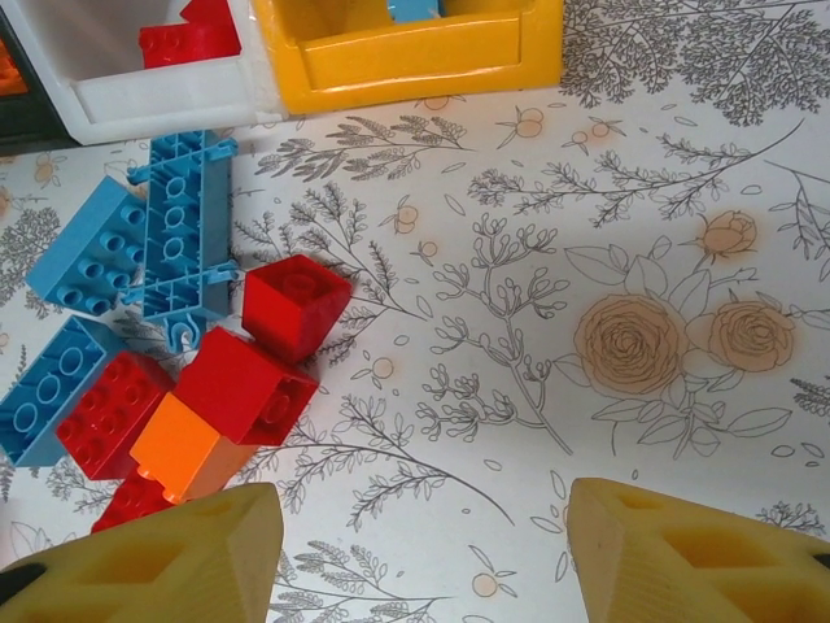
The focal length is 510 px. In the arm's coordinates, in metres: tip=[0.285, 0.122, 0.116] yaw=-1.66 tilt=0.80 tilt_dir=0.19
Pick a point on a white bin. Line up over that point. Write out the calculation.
White bin: pixel (156, 97)
Where the gripper would land: (498, 490)
Offset right in the image ≈ -0.142 m
Offset up in the image ≈ 0.176 m
Image right, in the arm's axes = (cos(yaw), sin(yaw)) = (cos(-1.66), sin(-1.66)) = (-0.089, -0.996)
Image up, in the arm's axes = (-sin(yaw), cos(yaw)) = (0.996, -0.089)
Move = offset right * image right + offset up * image up = -0.142 * (-0.089, -0.996) + 0.176 * (0.996, -0.089) = (0.188, 0.126) m
New position = tip + move = (0.285, 0.122) + (0.188, 0.126) = (0.473, 0.248) m
Distance to move = sqrt(0.188^2 + 0.126^2) = 0.226 m
Lined up before moving (within 0.02 m)? 0.226 >= 0.02, so no
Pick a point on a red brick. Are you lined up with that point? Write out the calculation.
Red brick: pixel (296, 301)
Where the gripper would land: (498, 490)
Offset right in the image ≈ -0.071 m
Offset up in the image ≈ 0.072 m
Image right, in the arm's axes = (cos(yaw), sin(yaw)) = (cos(-1.66), sin(-1.66)) = (-0.089, -0.996)
Image up, in the arm's axes = (-sin(yaw), cos(yaw)) = (0.996, -0.089)
Move = offset right * image right + offset up * image up = -0.071 * (-0.089, -0.996) + 0.072 * (0.996, -0.089) = (0.078, 0.064) m
New position = tip + move = (0.285, 0.122) + (0.078, 0.064) = (0.363, 0.186) m
Distance to move = sqrt(0.078^2 + 0.064^2) = 0.101 m
Lined up (within 0.02 m)? 0.101 >= 0.02, so no
